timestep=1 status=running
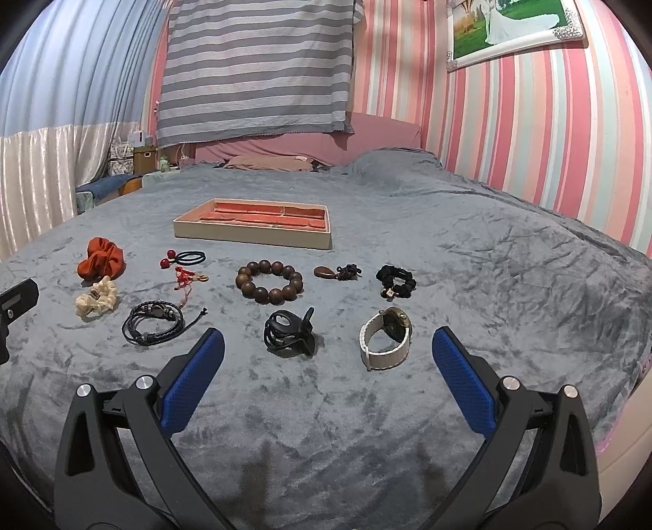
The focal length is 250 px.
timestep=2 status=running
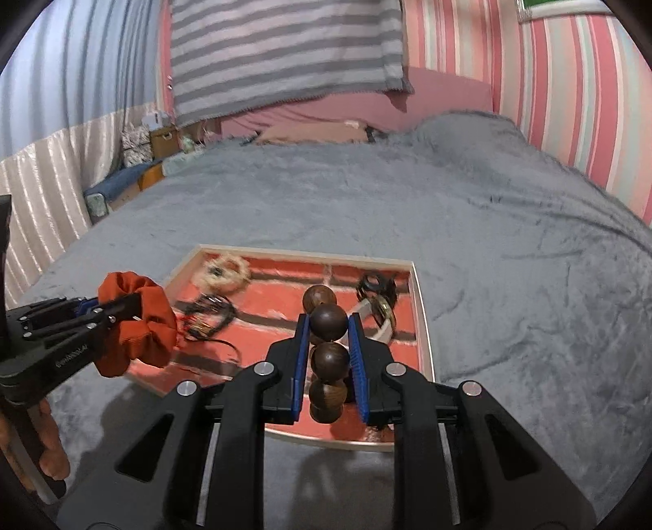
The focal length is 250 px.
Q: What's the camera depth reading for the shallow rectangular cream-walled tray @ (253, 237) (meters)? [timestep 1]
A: Estimated at 0.470 m.
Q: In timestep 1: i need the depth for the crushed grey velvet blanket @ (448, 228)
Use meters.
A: Somewhere near 0.563 m.
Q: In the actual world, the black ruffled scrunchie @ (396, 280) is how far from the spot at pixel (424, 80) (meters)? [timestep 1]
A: Around 2.405 m, point to point.
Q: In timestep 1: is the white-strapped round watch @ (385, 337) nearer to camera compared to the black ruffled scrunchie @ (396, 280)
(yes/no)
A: yes
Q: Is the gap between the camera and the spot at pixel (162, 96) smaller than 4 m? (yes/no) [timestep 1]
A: yes
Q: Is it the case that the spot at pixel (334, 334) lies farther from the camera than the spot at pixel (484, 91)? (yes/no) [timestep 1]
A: no
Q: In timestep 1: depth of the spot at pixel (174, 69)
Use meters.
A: Approximately 1.474 m.
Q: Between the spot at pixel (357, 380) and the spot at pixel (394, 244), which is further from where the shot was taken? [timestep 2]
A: It would be the spot at pixel (394, 244).
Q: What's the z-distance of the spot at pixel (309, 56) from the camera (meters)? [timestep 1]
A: I'd say 1.593 m.
